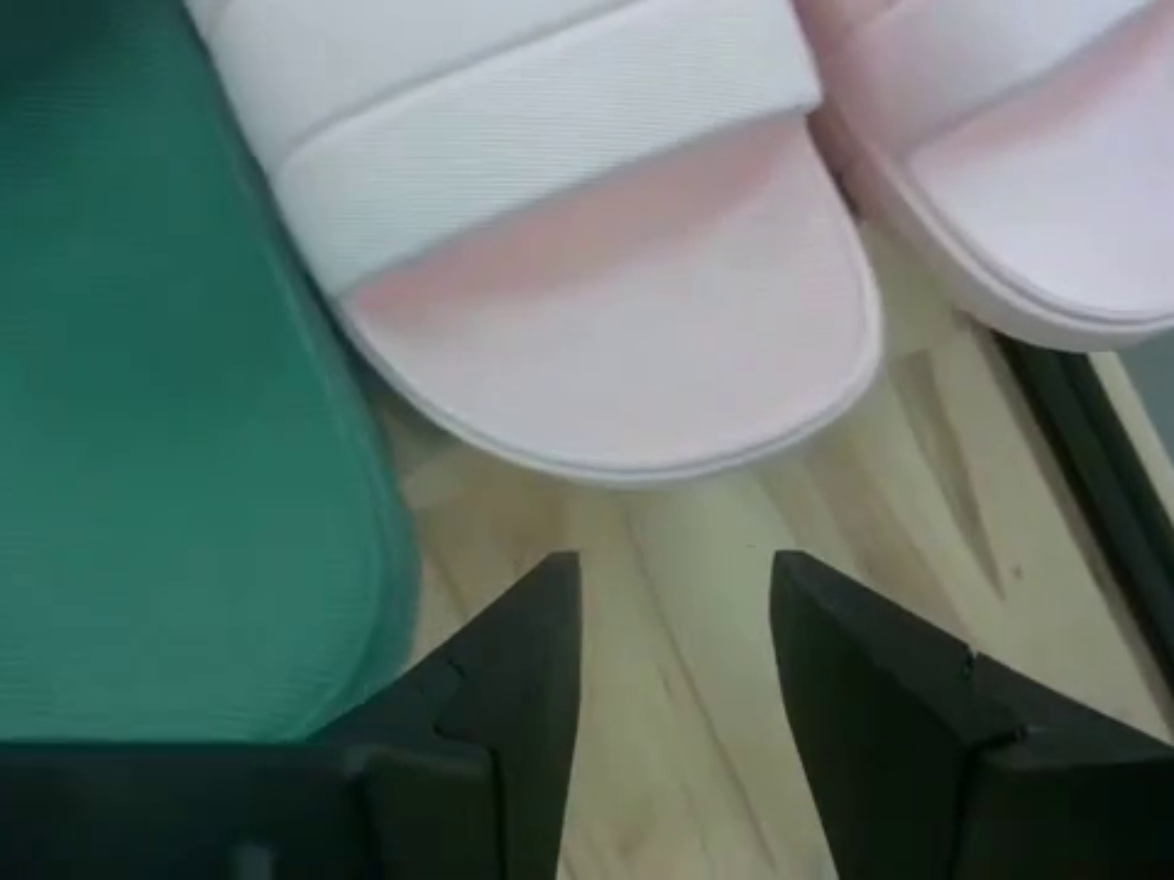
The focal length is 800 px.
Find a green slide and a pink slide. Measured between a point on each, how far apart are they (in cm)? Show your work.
Green slide: at (86, 419), depth ≈ 13.2 cm
Pink slide: at (600, 270), depth ≈ 13.5 cm
Gap in the image plane ≈ 8.9 cm
Depth gap = 13.5 - 13.2 = 0.3 cm
Straight-line distance = sqrt(gap in the image plane^2 + depth gap^2) = sqrt(8.9^2 + 0.3^2) = 8.9 cm
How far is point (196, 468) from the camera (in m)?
0.131
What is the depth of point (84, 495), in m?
0.128
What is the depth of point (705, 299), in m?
0.139
